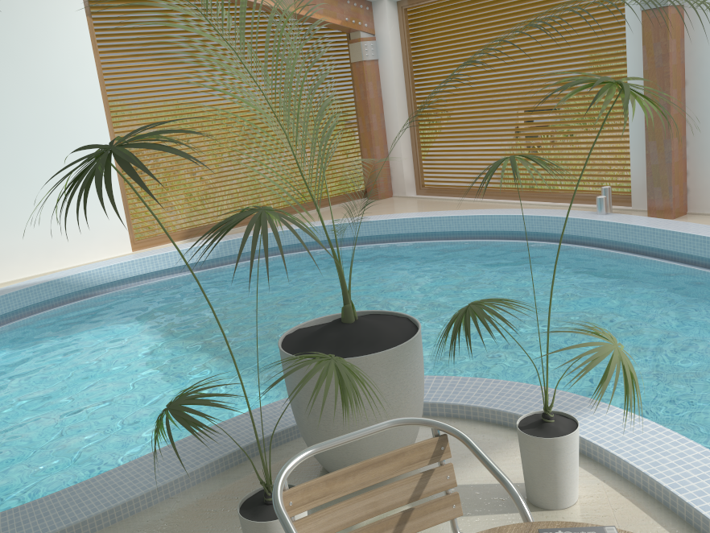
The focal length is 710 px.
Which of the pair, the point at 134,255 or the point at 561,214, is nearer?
the point at 561,214

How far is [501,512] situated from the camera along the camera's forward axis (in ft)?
9.47

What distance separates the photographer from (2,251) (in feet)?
28.0

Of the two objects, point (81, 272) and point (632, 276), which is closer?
point (632, 276)

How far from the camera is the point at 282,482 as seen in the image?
1953 millimetres

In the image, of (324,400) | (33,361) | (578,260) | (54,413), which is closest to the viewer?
(324,400)

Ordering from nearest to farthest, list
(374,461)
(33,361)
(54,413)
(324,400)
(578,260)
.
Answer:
1. (374,461)
2. (324,400)
3. (54,413)
4. (33,361)
5. (578,260)

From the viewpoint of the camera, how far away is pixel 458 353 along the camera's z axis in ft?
17.4

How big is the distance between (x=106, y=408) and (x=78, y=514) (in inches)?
81.9

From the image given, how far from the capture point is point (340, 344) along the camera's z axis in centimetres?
312

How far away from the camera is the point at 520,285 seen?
6.84 m

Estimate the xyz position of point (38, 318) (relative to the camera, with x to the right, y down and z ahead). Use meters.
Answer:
(-3.46, 0.57, 7.85)

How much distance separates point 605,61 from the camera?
8.63 metres

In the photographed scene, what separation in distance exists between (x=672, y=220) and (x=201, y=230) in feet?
20.4

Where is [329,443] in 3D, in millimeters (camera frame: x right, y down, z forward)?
(-74, 514, 2084)

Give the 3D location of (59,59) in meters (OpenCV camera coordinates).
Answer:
(-3.59, -2.50, 8.67)

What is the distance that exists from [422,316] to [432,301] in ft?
1.44

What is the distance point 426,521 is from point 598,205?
6.45 meters

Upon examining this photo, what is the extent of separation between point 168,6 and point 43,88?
713 centimetres

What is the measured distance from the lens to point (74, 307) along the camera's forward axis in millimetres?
8154

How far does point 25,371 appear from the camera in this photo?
615cm

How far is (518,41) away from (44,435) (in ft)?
25.2

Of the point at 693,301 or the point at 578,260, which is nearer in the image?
the point at 693,301
